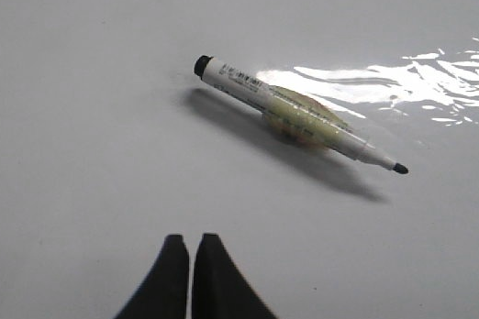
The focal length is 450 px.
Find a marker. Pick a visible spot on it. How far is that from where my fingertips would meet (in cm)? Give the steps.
Where the fingertips would meet: at (190, 266), depth ≈ 11.6 cm
Marker: at (295, 115), depth ≈ 25.2 cm
Forward = object depth - fingertip depth = 25.2 - 11.6 = 13.6 cm
Right of the fingertips ≈ 5.7 cm
Down from the fingertips ≈ -4.6 cm
Distance = sqrt(forward^2 + right^2 + down^2) = sqrt(13.6^2 + 5.7^2 + (-4.6)^2) = 15.4 cm
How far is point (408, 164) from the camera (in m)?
0.266
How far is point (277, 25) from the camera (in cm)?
30.5
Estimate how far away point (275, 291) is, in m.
0.241
